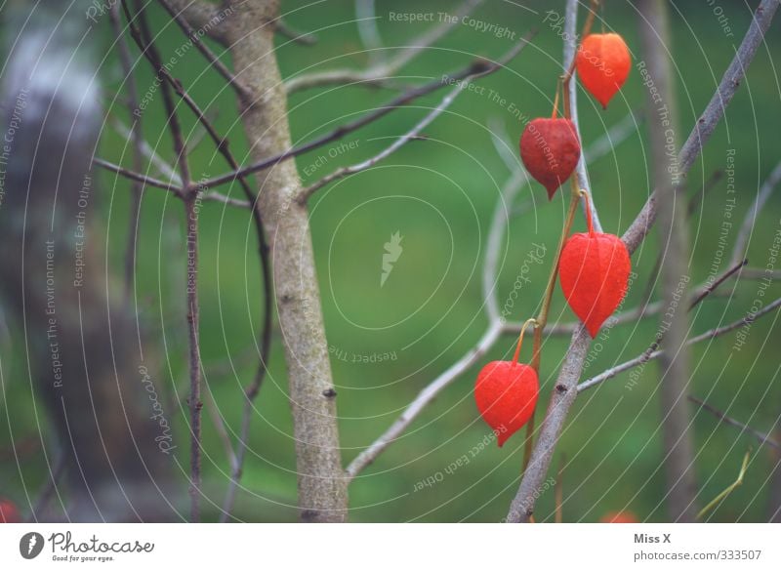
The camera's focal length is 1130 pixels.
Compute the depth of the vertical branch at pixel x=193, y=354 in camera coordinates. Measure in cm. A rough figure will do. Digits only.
59

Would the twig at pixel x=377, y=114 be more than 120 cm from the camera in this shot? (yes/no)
No

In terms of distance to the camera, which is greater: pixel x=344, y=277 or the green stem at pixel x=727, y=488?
pixel x=344, y=277

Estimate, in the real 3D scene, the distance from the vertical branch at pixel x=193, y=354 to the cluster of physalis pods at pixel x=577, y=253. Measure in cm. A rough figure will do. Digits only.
21

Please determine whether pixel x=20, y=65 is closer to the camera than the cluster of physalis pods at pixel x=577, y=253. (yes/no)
No

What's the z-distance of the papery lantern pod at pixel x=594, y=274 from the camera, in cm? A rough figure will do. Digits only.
58

